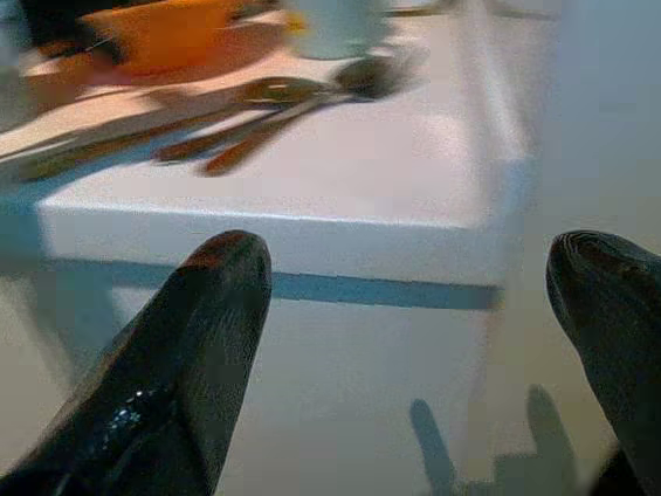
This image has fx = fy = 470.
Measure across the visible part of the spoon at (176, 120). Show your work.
Physical size ≈ 17.9 cm
Opposite edges: (24, 166), (313, 80)
Apparent size = √((313 − 24)² + (166 − 80)²) = 302 px
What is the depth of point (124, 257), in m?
0.233
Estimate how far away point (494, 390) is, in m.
0.278
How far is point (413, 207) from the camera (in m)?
0.212
